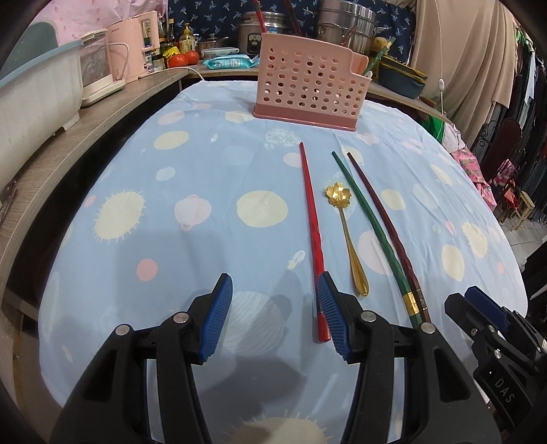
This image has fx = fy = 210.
Along the camera's viewing axis, the pink basket near (309,85) is 27 cm out.
The distance between the lens and the red chopstick near (311,219) is 19 cm.
As far as I can tell, the spot at (292,341) is 12 cm from the camera.
Of the spot at (193,70) and the spot at (219,115), the one sitting further away is the spot at (193,70).
The distance from the camera to the spot at (442,141) exceeds that to the spot at (424,202) by 51 cm.
The distance from the camera to the spot at (189,64) is 68 cm.
